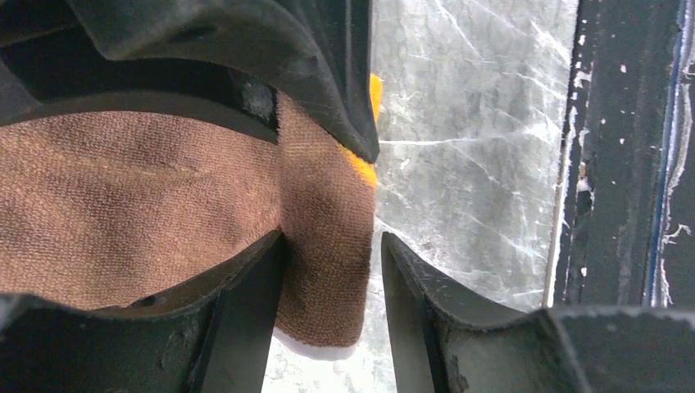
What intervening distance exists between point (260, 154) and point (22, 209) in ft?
0.31

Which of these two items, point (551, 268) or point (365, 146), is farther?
point (551, 268)

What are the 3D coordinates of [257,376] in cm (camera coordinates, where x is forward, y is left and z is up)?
(10.6, 2.7, -5.4)

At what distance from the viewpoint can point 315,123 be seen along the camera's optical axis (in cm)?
12.2

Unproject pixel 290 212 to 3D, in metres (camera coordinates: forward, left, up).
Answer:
(0.133, 0.021, -0.005)

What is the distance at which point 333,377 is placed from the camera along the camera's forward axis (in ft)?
0.61

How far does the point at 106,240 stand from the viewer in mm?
147

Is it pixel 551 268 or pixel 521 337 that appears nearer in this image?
pixel 521 337

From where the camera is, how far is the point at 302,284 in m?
0.13

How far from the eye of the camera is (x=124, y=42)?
0.05 metres

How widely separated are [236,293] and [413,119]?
0.14 metres

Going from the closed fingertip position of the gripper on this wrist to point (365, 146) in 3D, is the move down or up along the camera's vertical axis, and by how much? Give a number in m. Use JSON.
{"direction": "up", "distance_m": 0.037}

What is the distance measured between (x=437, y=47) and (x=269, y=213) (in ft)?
0.41

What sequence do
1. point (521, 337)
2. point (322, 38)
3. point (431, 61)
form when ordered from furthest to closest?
point (431, 61)
point (322, 38)
point (521, 337)

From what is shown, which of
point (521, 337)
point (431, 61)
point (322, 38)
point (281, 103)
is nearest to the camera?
point (521, 337)

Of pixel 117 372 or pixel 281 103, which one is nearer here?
pixel 117 372

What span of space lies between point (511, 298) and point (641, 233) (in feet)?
0.28

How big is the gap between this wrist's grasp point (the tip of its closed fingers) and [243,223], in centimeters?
4.6

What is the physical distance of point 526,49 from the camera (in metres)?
0.19

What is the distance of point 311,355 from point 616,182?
194 mm

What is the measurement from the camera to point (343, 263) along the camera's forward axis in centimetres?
13.1

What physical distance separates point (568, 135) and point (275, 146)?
16.2 cm

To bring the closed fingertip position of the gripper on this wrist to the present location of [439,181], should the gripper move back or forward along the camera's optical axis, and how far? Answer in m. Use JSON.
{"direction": "forward", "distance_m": 0.040}

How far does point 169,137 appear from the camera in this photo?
6.17 inches

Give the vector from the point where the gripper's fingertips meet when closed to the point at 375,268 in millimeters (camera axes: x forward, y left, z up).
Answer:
(37, -21, -19)

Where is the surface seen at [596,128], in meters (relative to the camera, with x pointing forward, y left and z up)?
(0.200, -0.142, 0.040)

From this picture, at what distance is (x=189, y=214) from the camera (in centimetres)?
16.0
